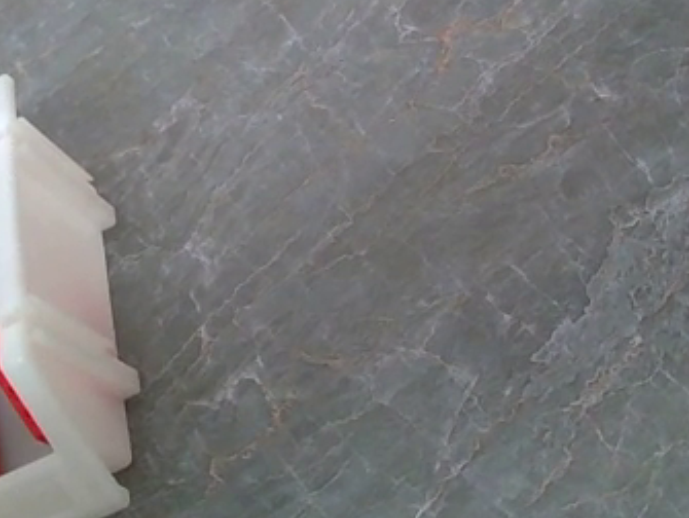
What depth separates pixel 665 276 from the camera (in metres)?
0.280

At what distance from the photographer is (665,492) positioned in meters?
0.251

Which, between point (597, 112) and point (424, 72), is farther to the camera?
point (424, 72)

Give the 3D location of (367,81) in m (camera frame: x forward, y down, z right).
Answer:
(0.373, -0.084, 0.011)

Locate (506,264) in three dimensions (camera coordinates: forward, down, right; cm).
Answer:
(30.6, 0.2, 6.2)

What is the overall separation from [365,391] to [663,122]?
0.156 m

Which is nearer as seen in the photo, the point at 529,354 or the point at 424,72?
the point at 529,354

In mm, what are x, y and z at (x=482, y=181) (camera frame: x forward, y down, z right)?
(325, -32, 56)

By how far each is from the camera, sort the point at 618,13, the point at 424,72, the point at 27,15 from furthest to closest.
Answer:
the point at 27,15 > the point at 424,72 > the point at 618,13

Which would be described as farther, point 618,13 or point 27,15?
point 27,15

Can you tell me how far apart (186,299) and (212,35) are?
155 mm

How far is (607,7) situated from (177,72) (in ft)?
0.724

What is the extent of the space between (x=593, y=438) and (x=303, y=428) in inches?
4.18

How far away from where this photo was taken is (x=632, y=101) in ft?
1.036

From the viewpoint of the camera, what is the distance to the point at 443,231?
32.3 cm

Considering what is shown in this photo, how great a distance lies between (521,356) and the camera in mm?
288

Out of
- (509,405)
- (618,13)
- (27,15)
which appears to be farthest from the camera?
(27,15)

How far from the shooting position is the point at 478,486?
0.900 ft

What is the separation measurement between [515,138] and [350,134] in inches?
3.00

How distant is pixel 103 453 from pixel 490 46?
233 millimetres

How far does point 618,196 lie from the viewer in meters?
0.300

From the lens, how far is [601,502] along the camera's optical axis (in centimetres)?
25.7

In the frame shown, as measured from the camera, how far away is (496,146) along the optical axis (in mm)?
330
